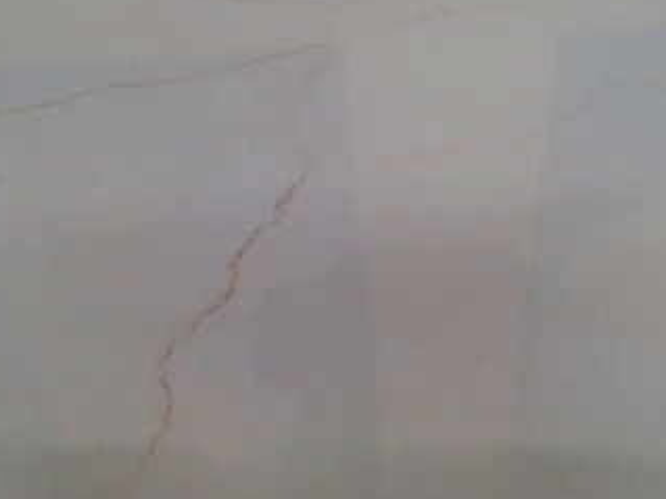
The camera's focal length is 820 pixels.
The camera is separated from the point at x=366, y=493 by 6.5 in.
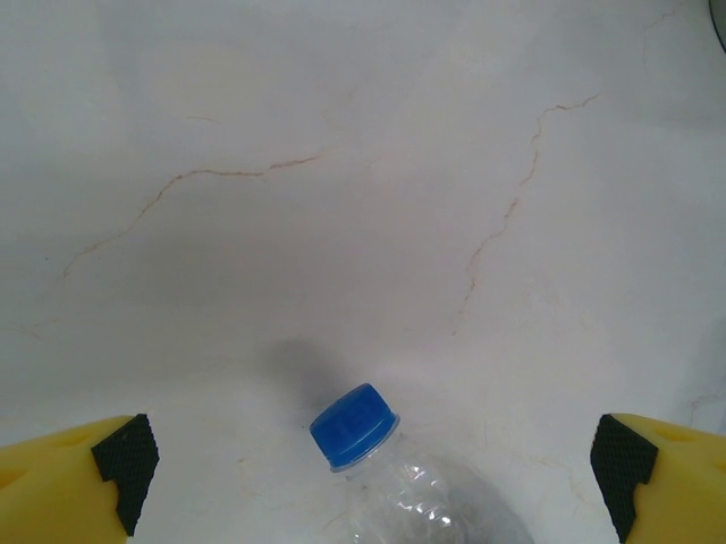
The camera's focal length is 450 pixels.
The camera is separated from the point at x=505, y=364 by 9.2 in.
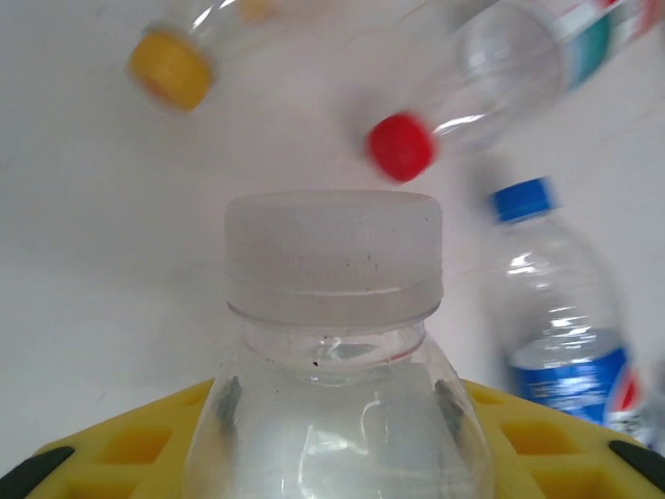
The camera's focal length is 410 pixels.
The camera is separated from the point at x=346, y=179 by 8.8 in.
